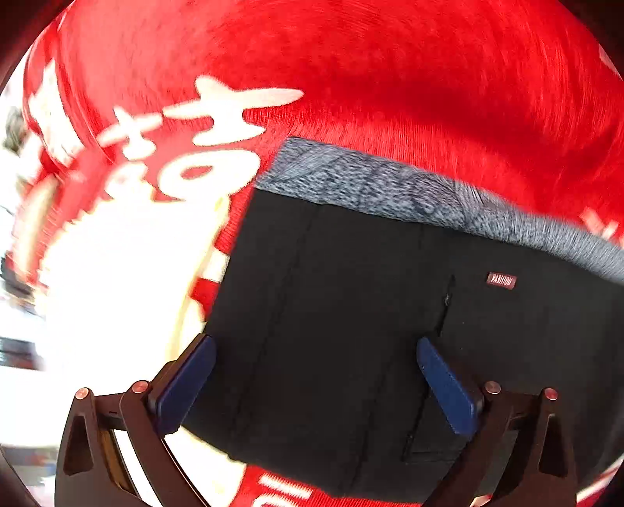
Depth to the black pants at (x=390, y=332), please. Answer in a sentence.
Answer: The depth of the black pants at (x=390, y=332) is 14 cm.
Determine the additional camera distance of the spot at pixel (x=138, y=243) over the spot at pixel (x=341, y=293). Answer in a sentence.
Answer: Relative to the spot at pixel (x=341, y=293), the spot at pixel (x=138, y=243) is further back by 4 cm.
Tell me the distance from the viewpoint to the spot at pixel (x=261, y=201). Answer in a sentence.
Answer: Seen from the camera, the spot at pixel (x=261, y=201) lies at a depth of 17 cm.
